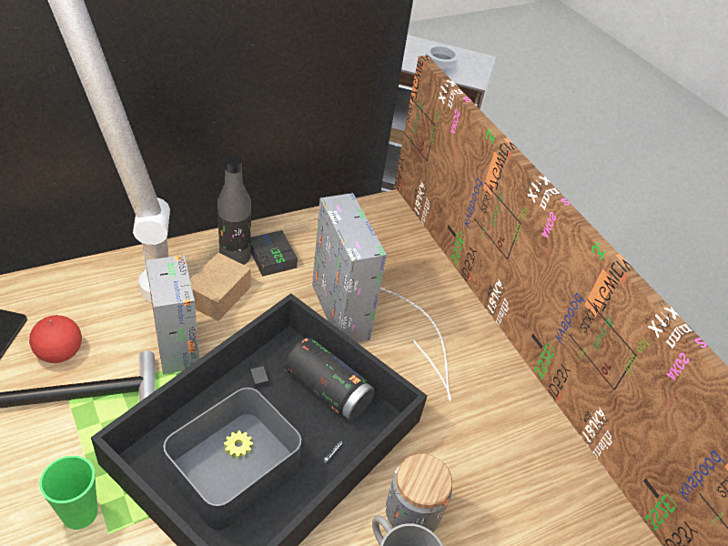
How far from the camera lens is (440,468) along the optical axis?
1.001 metres

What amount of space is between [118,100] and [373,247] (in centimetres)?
43.5

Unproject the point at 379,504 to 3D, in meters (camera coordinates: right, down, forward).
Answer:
(0.024, 0.346, 1.063)

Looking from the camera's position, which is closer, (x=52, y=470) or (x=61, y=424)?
(x=52, y=470)

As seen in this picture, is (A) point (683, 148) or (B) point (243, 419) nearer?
(B) point (243, 419)

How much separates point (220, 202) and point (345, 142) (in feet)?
1.284

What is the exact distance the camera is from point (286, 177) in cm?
155.5

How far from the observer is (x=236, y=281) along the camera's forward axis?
4.171ft

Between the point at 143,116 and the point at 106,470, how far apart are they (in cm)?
63.1

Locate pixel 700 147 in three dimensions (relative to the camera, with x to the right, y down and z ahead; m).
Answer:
(1.580, -0.588, 3.348)

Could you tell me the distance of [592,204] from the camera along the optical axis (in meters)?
2.948

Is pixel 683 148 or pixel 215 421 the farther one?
pixel 683 148

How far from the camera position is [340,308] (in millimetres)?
1208

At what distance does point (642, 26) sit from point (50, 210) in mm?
3501

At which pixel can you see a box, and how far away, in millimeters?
(273, 253), 1366 millimeters

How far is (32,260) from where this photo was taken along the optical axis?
141.4 centimetres

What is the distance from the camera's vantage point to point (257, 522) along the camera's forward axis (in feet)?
3.340

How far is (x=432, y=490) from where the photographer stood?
3.203 feet
